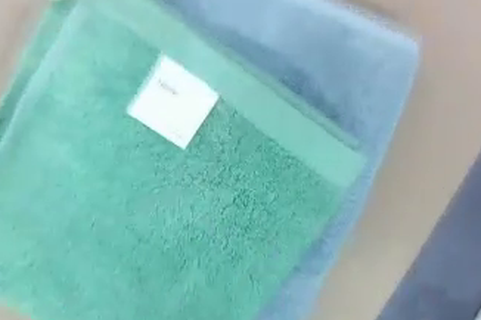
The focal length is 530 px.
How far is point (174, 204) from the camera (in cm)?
25.6
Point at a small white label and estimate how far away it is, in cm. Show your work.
Location: (173, 102)
Edge pixels: (145, 83), (203, 122)
Size in the image = sqrt((203 - 145)**2 + (122 - 83)**2) = 70 px
True size ~ 3.3 cm
Depth = focal length * true size / size in the image = 530 * 3.3 / 70 = 25.0 cm
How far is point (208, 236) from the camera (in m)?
0.261
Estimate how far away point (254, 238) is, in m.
0.262
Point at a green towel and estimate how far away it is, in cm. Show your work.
Location: (143, 248)
Edge pixels: (2, 101), (278, 285)
Size in the image = sqrt((278 - 2)**2 + (285 - 101)**2) = 332 px
True size ~ 16.6 cm
Depth = focal length * true size / size in the image = 530 * 16.6 / 332 = 26.5 cm
